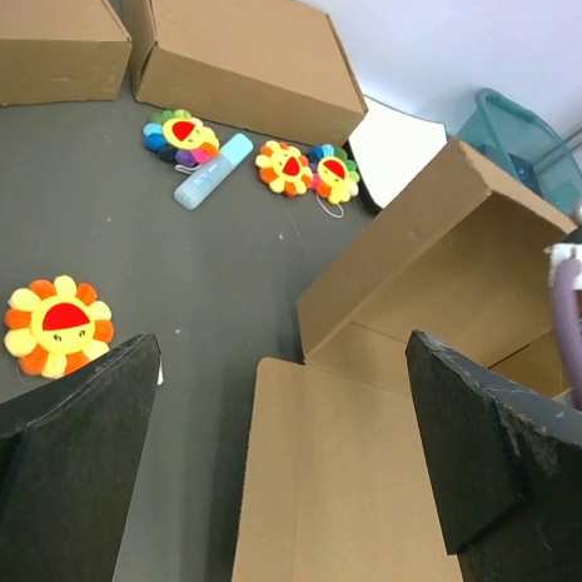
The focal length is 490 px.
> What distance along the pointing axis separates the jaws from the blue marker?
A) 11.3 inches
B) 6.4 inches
A
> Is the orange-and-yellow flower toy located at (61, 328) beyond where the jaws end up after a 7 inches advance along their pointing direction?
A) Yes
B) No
B
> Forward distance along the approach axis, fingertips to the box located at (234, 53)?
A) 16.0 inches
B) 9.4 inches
A
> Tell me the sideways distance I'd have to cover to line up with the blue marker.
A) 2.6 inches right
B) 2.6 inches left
B
